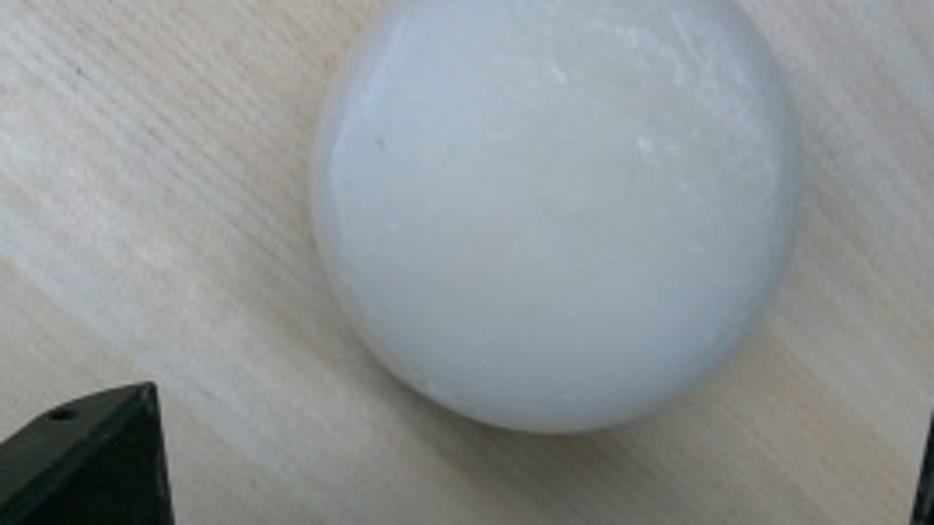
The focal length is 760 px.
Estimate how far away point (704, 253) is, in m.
0.10
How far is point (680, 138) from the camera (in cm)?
9.4
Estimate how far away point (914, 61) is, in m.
0.13
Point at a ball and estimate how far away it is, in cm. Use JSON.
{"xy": [557, 183], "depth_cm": 9.4}
